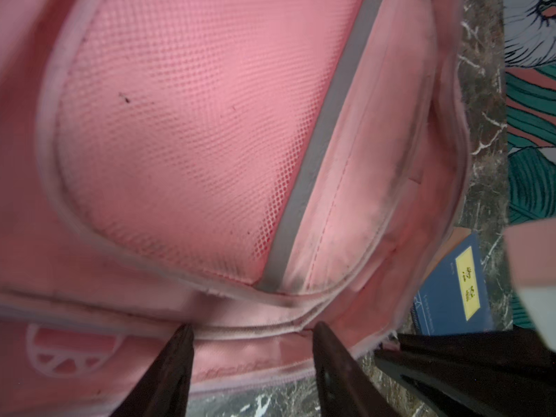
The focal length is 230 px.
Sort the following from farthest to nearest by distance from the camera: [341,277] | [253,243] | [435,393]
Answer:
[435,393] > [341,277] > [253,243]

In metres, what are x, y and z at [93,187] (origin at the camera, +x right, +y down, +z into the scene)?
(-0.059, -0.006, 0.067)

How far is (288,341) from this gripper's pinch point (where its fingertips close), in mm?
44

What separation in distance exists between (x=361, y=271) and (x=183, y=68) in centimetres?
14.8

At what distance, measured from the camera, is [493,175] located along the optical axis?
430mm

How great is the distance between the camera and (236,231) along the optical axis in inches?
3.82

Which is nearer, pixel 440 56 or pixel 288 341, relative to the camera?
pixel 288 341

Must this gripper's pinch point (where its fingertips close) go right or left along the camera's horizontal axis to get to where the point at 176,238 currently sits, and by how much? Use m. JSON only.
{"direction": "left", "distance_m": 0.026}

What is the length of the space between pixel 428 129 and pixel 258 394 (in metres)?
0.204

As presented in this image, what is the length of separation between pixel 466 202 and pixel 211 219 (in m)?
0.400

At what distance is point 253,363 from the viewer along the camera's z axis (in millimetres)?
116

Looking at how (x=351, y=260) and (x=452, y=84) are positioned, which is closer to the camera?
(x=351, y=260)

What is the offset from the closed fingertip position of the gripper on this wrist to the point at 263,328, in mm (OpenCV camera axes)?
(4, 9, 25)

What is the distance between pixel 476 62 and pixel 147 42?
47.3 centimetres

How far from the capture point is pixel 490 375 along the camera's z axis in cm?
12.4

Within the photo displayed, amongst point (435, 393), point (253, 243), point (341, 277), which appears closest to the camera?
point (253, 243)

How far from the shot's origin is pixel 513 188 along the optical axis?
542 millimetres

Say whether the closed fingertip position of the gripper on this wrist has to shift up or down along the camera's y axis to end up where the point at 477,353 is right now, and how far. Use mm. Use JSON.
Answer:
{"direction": "down", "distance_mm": 21}

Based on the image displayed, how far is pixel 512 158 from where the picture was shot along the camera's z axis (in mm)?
534

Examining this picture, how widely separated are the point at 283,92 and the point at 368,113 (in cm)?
5.5

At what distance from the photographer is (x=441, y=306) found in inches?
11.88

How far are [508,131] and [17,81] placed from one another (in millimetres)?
723

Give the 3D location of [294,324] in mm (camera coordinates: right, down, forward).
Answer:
(8, 59, 131)

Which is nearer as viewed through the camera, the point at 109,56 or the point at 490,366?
the point at 109,56

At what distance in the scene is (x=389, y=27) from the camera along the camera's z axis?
0.138 metres

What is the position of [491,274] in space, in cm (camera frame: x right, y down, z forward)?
(34.8, 10.2, 43.5)

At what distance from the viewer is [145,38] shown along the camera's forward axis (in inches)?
2.73
